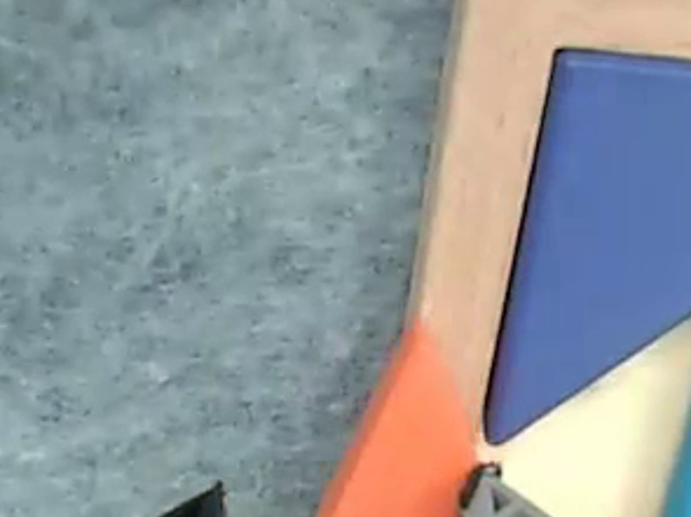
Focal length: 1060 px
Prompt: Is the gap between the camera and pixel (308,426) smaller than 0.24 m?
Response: yes

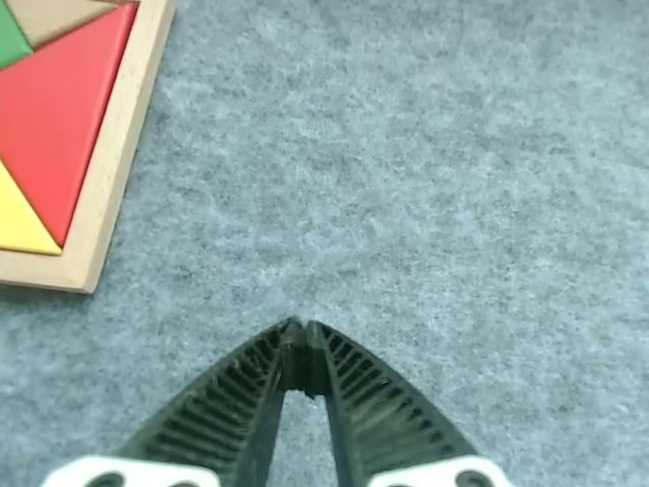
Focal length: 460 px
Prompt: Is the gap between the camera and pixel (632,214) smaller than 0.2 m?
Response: yes

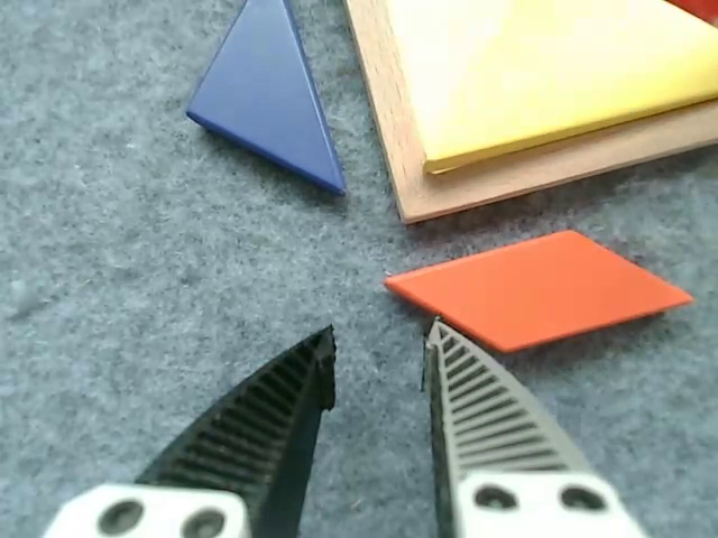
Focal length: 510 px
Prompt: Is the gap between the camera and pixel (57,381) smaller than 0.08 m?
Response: no

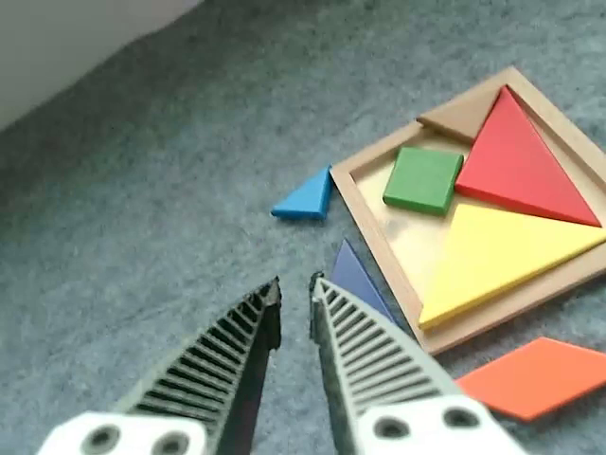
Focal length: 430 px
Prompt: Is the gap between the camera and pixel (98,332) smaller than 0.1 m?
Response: no

